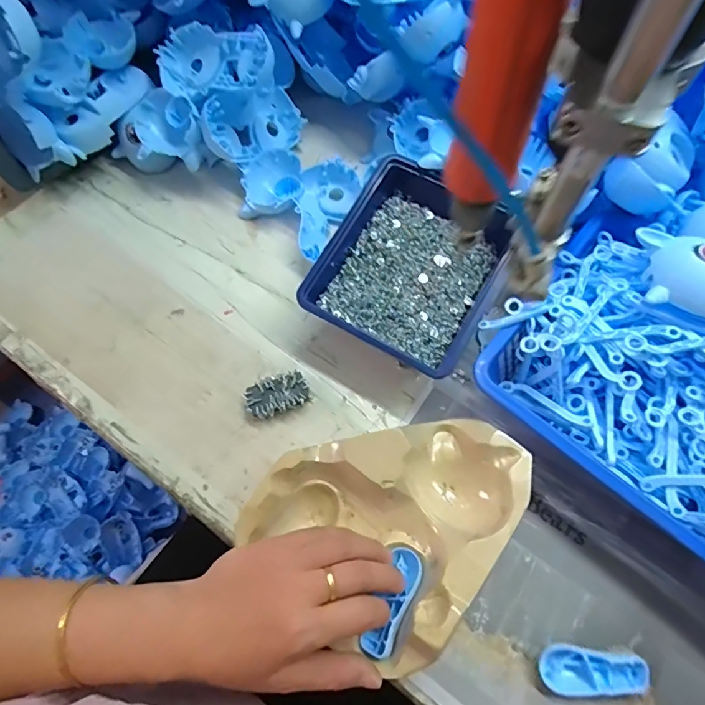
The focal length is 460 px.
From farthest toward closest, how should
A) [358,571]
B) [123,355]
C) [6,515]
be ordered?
[6,515], [123,355], [358,571]

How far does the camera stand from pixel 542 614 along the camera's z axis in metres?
0.331

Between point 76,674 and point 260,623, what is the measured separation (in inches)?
4.36

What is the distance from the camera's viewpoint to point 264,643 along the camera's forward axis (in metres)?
0.265

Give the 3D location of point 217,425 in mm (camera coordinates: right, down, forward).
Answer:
(-117, 63, 395)

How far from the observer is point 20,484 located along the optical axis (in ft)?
3.233

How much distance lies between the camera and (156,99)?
0.463 m

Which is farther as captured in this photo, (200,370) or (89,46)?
(89,46)

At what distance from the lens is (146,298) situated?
43.8 cm

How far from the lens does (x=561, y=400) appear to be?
1.125ft

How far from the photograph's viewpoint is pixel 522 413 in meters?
0.337

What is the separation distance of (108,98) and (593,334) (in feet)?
1.679

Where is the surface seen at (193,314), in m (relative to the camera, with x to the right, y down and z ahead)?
(-0.153, -0.036, 0.441)

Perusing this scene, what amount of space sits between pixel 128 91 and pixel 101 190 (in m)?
0.107

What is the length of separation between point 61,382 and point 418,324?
0.324 m

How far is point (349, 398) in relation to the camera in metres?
0.402

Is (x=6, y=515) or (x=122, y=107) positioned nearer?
(x=122, y=107)

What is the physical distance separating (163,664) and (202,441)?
0.163 meters

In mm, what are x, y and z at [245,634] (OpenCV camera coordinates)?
(-62, 165, 267)

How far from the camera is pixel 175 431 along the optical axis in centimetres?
39.5

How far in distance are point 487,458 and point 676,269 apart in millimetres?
182

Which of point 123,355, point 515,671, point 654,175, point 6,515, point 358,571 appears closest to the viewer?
point 358,571

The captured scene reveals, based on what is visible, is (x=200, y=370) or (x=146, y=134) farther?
(x=146, y=134)
